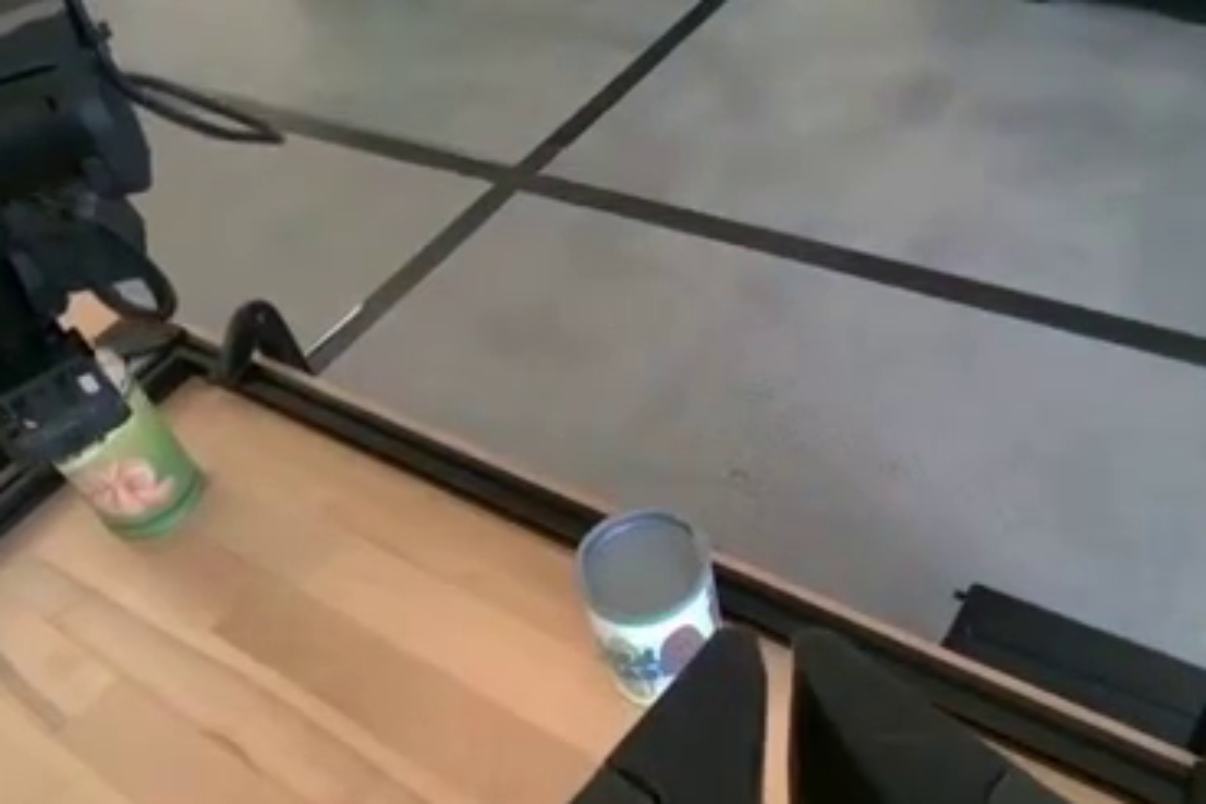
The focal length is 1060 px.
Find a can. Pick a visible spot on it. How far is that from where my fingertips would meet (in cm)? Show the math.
Where the fingertips would meet: pixel (772, 693), depth: about 10.9 cm
Can: pixel (645, 563), depth: about 49.7 cm
Forward = object depth - fingertip depth = 49.7 - 10.9 = 38.8 cm
Right of the fingertips: about -2.2 cm
Down from the fingertips: about 0.5 cm
Total distance = sqrt(forward^2 + right^2 + down^2) = sqrt(38.8^2 + (-2.2)^2 + 0.5^2) = 38.9 cm
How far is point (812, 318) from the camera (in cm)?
199.1
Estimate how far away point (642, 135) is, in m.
2.481
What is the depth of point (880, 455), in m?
1.757
